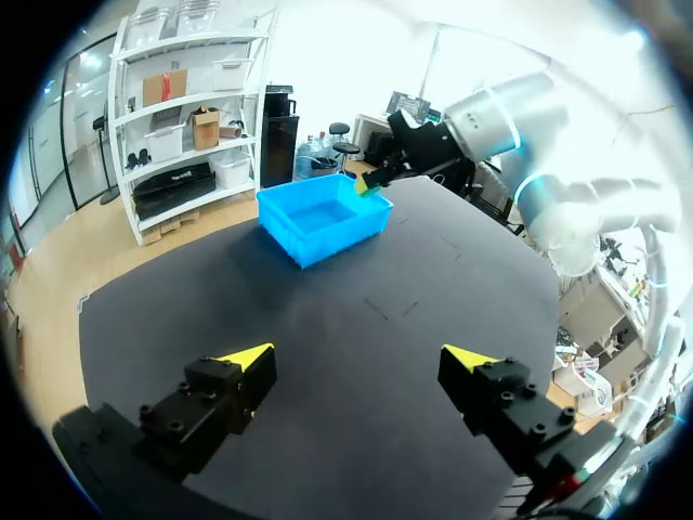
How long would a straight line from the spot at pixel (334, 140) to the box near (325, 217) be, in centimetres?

223.8

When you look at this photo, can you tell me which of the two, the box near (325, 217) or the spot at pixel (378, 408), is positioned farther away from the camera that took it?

box near (325, 217)

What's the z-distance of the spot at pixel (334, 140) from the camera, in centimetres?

229.8

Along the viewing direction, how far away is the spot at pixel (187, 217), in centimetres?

137.2

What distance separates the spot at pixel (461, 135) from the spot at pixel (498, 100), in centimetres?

7.9

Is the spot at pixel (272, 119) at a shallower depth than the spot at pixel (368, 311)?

Nope

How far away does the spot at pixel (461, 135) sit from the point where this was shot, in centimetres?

23.5

